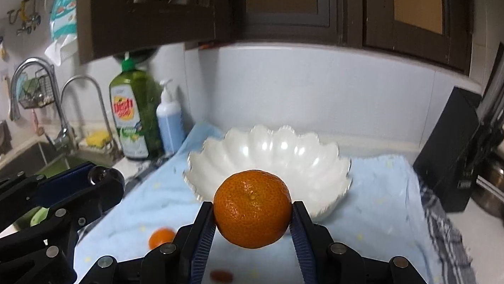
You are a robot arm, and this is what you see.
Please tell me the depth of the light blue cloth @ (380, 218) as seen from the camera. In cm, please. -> 31.2 centimeters
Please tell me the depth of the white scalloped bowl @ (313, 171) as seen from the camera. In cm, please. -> 41.2 centimeters
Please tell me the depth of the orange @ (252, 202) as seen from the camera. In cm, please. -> 10.4 centimeters
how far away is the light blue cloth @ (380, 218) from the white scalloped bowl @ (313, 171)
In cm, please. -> 15.8 centimeters
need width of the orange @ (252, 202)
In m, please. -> 0.040 meters
